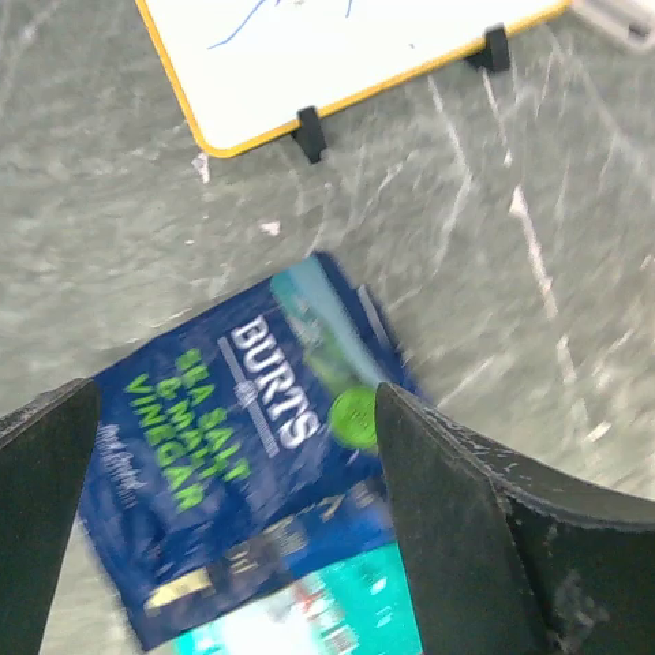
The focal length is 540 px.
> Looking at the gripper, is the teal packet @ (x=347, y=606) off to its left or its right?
Right
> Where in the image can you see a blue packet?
(x=232, y=452)
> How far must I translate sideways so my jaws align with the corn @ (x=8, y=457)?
No corn visible
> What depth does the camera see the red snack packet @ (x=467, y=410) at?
Not visible
